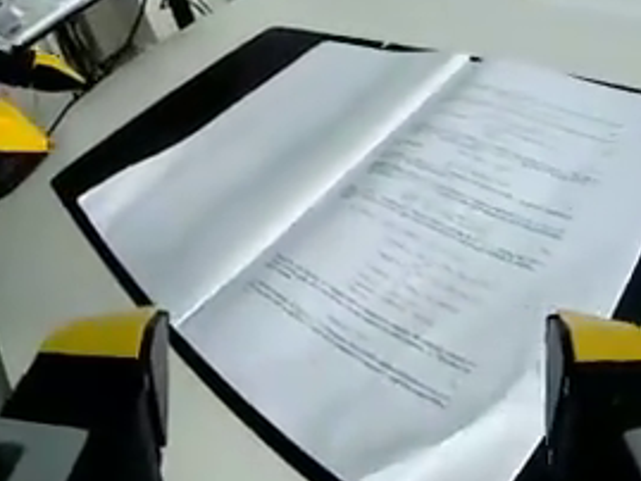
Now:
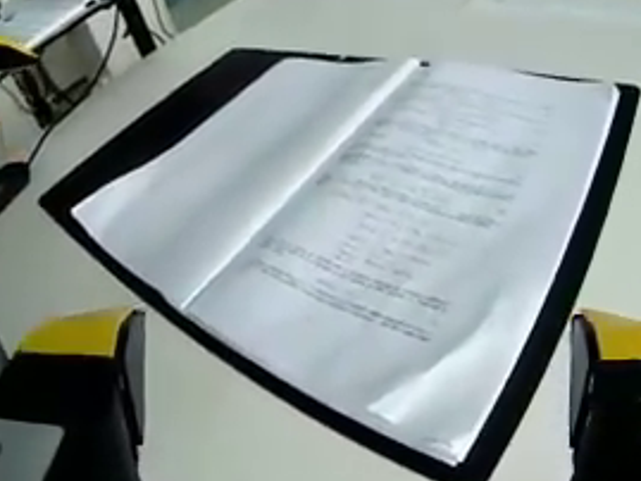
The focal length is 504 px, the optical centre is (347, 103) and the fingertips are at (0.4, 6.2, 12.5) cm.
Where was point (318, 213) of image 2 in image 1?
[336, 232]
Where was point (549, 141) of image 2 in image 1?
[611, 167]
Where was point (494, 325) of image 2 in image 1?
[522, 395]
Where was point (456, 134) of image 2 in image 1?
[504, 150]
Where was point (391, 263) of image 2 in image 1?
[413, 304]
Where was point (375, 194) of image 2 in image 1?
[403, 216]
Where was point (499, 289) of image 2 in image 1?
[532, 351]
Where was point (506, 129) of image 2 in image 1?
[562, 148]
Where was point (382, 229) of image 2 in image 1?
[407, 261]
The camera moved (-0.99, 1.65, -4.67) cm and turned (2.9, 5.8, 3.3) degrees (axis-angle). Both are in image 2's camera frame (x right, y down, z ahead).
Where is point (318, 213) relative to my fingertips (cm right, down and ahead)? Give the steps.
In image 1: (336, 232)
Lens distortion: small
Without the rotation = (336, 232) rotated by (-2.9, -5.8, -3.3) degrees = (293, 262)
Parallax in y = 262 - 213 = 49 px
Pixels from centre = 262 - 103 = 159 px
Depth = (focal length * move down - pixels from centre * move ahead) / parallax = (504 * 1.65 - 159 * (-4.67)) / 49 = (831.6 - (-742.53)) / 49 = 1574.13 / 49 = 32.1 cm
Right of the camera ~ -1.9 cm
Down from the camera ~ 7.2 cm
From the fingertips = (right, down, depth) - fingertips = (-1.9, 7.2, 32.1) - (0.4, 6.2, 12.5) = (-2.3, 1.0, 19.6) cm
Between the fingers? no
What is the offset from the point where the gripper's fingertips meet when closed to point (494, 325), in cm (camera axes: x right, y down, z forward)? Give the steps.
In image 1: (522, 395)
Lens distortion: too large to triangulate
Estimated depth ~ 21.7 cm
Right of the camera ~ 7.0 cm
Down from the camera ~ 10.6 cm
From the fingertips = (right, down, depth) - fingertips = (7.0, 10.6, 21.7) - (0.4, 6.2, 12.5) = (6.6, 4.4, 9.2) cm
Between the fingers? no
